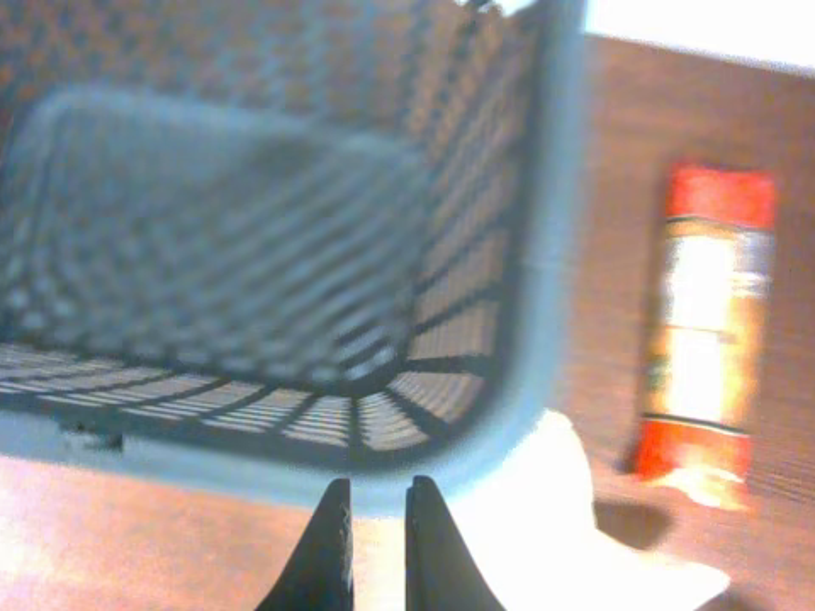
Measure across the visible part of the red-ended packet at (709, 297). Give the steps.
Physical span ≈ 29.0 cm
Endpoints: (690, 496), (722, 170)
Span in the image = √((722 − 690)² + (496 − 170)²) = 328 px
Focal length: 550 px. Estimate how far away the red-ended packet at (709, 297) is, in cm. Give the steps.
Depth = focal length × physical span ÷ span in the image = 550 × 29.0 ÷ 328 = 48.6 cm
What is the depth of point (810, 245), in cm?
52.2
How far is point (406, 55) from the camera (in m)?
0.399
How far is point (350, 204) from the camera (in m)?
0.473
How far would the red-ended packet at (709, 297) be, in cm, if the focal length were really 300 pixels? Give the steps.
Depth = focal length × physical span ÷ span in the image = 300 × 29.0 ÷ 328 = 26.5 cm
